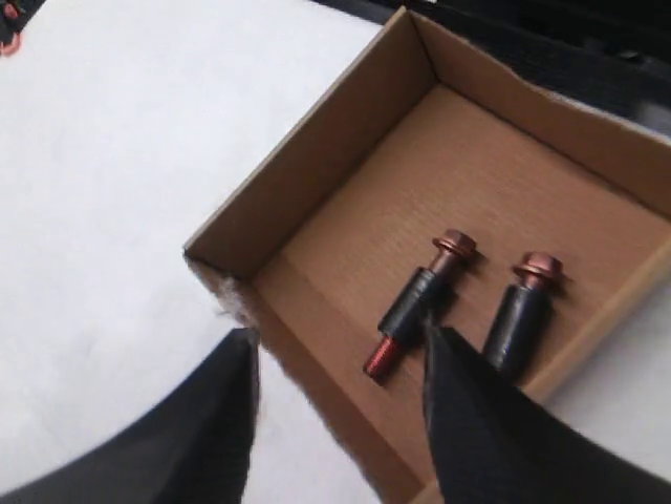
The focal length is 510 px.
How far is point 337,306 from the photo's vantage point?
0.261 meters

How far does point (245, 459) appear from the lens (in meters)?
0.100

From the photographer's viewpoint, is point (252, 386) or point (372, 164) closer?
point (252, 386)

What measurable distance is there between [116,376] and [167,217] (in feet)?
0.335

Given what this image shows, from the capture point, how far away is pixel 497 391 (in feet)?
0.297

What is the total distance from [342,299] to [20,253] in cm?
27.8

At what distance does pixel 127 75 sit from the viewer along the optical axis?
0.430 meters

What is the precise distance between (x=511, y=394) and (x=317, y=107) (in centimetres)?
18.4

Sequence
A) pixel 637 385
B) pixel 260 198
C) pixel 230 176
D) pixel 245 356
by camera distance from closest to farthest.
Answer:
pixel 245 356, pixel 637 385, pixel 260 198, pixel 230 176

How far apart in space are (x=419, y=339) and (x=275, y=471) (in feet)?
0.306

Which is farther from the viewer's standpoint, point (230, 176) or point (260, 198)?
point (230, 176)

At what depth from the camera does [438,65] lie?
268mm

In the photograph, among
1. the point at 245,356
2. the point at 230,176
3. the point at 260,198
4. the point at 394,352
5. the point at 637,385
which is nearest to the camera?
the point at 245,356

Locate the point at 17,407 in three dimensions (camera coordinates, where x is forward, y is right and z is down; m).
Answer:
(0.329, -0.207, 0.113)

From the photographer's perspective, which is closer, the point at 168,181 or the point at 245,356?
the point at 245,356

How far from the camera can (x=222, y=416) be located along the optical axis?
80mm

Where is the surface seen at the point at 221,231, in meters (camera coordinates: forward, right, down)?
(0.258, -0.060, 0.001)

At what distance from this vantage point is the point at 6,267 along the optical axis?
39.3 cm

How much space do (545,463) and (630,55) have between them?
0.245 metres

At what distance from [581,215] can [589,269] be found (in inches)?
0.96

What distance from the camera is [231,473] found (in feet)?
0.281

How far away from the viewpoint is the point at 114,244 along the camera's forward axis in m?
0.352

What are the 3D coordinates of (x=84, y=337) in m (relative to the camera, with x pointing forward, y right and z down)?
(0.329, -0.164, 0.068)
